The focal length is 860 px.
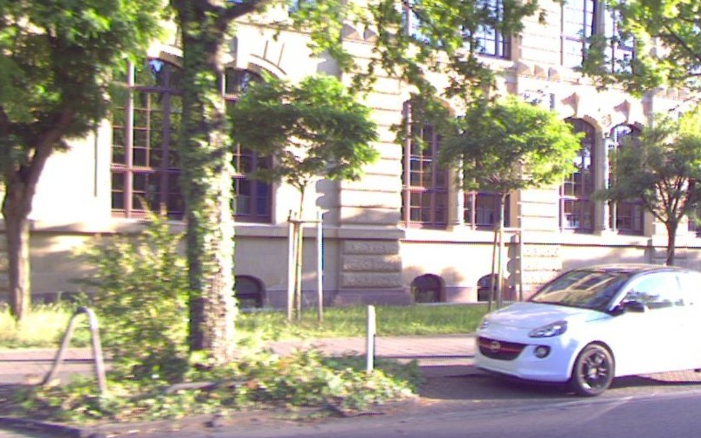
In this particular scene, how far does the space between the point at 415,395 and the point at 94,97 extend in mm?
7579

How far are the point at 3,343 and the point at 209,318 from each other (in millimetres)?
5697

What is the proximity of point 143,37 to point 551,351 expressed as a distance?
813 cm

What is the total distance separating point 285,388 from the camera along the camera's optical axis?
841 cm

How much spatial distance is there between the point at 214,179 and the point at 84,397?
2.42m

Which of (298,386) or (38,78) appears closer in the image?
(298,386)

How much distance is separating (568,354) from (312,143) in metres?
9.03

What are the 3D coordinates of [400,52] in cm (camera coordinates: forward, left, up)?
(1250, -74, 231)

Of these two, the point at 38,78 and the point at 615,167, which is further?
the point at 615,167

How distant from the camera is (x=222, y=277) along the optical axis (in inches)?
353

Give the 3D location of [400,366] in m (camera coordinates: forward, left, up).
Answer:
(9.87, -0.58, -1.65)

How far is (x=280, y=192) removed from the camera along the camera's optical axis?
21036mm

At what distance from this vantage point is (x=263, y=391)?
8392 millimetres

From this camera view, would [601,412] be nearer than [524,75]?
Yes

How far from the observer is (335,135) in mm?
16481

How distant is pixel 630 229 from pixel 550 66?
6139 mm

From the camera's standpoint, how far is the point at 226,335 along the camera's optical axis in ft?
29.8

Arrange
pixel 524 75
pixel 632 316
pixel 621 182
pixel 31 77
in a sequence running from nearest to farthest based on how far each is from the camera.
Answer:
pixel 632 316
pixel 31 77
pixel 621 182
pixel 524 75

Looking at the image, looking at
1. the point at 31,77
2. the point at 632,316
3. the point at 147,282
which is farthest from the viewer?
the point at 31,77

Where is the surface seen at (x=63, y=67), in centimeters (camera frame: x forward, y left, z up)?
(1336, 431, 219)

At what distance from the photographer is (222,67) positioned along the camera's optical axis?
8.98 m

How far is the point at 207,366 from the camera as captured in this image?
886 centimetres

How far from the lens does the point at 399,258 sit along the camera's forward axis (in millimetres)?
22716
